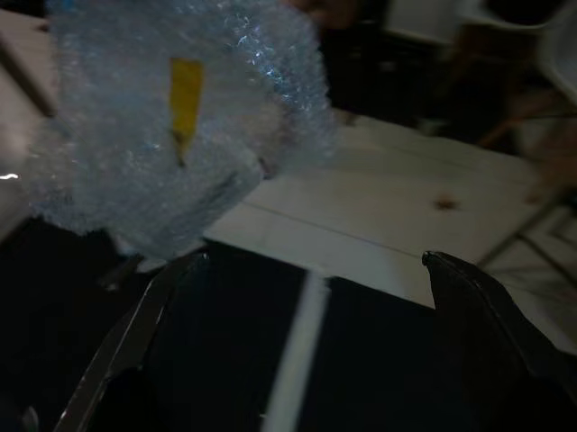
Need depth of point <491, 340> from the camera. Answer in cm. Roughly 7.5 cm
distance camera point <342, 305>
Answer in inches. Roughly 37.8 in
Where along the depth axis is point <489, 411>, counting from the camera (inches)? Roughly 3.0 in
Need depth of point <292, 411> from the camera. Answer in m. Roughly 0.775 m
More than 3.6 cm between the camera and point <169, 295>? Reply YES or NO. YES
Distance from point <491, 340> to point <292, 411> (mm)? Roughly 813 mm
